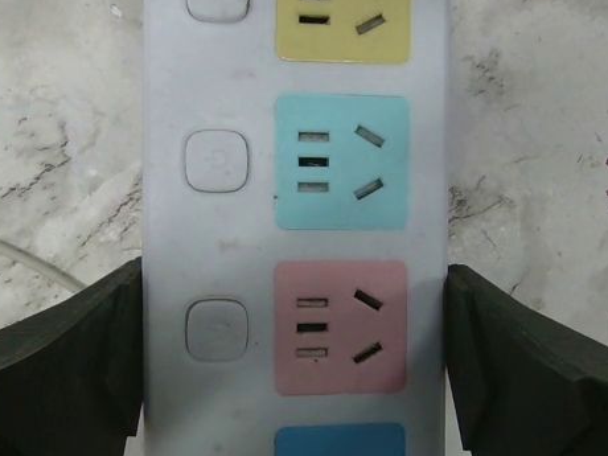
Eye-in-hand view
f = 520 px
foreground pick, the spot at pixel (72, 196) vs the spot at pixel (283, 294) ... spot at pixel (283, 294)
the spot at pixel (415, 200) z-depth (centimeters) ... 12.9
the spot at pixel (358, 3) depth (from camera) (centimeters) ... 12.5
